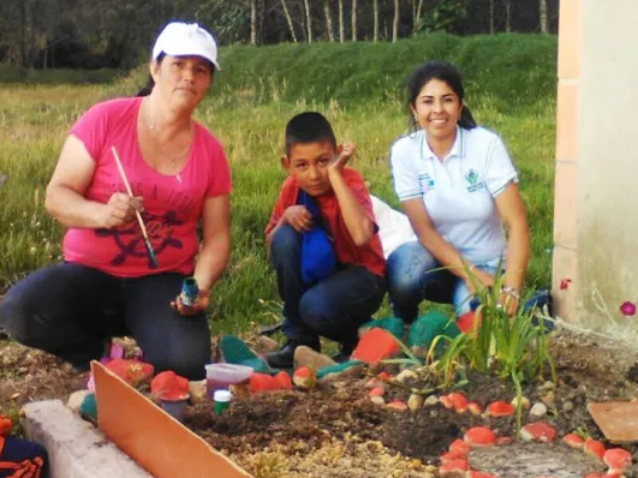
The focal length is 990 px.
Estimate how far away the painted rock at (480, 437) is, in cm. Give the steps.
Endpoints: (463, 437), (496, 435)
Physical size ~ 8.9 cm
Apparent size = sqrt((496 - 463)**2 + (437 - 435)**2) = 33 px
Depth = focal length * physical size / apparent size = 990 * 8.9 / 33 = 267.0 cm
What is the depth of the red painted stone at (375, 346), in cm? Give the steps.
Endpoints: (360, 334), (399, 350)
Physical size ~ 14.2 cm
Apparent size = sqrt((399 - 360)**2 + (350 - 334)**2) = 42 px
Depth = focal length * physical size / apparent size = 990 * 14.2 / 42 = 334.7 cm
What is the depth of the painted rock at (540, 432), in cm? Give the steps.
Endpoints: (519, 431), (556, 435)
Physical size ~ 10.0 cm
Apparent size = sqrt((556 - 519)**2 + (435 - 431)**2) = 37 px
Depth = focal length * physical size / apparent size = 990 * 10.0 / 37 = 267.6 cm
